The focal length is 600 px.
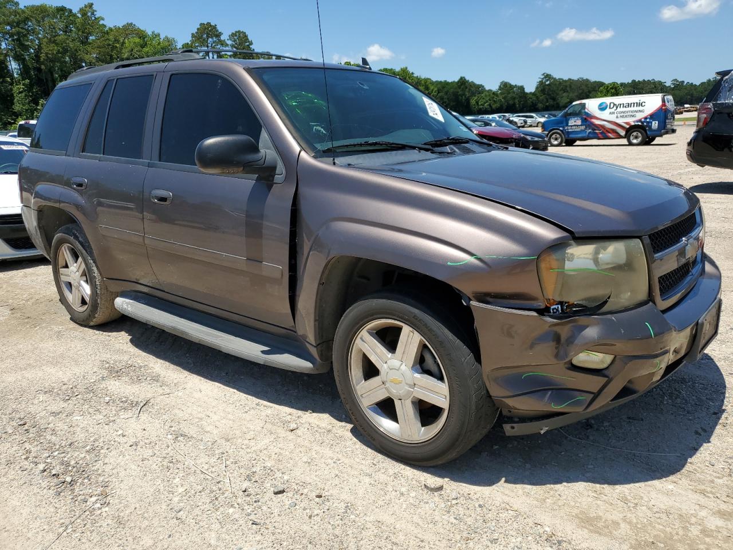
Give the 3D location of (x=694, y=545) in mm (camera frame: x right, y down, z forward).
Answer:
(1197, 988, 2174)

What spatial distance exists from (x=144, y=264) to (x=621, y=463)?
3.01 metres

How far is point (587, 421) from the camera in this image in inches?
121

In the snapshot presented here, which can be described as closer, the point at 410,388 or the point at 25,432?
the point at 410,388

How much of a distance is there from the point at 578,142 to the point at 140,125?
30.4m

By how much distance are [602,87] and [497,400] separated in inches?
3207

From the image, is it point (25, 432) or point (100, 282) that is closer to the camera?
point (25, 432)

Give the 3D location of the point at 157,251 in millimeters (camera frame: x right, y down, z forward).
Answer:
(-1293, -143, 3678)

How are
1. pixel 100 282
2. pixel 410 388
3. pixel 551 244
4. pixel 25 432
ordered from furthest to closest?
1. pixel 100 282
2. pixel 25 432
3. pixel 410 388
4. pixel 551 244

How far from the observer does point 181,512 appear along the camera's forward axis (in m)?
2.50

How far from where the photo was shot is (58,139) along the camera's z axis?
4703 mm

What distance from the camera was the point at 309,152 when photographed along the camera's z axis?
2965mm

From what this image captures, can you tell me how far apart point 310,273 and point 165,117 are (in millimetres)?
1610

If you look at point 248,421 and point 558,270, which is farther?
point 248,421

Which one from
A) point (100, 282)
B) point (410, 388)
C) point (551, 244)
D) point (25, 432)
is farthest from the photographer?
point (100, 282)

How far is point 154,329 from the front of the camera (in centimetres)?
477

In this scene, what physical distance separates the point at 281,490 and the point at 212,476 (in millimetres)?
358

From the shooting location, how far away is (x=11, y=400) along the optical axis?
3596 millimetres

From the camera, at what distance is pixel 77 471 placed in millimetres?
2818

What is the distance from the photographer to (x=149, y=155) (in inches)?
147

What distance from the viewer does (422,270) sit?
2393mm

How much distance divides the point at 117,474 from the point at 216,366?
128cm

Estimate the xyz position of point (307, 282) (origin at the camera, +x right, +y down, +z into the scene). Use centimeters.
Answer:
(-28, 4, 288)
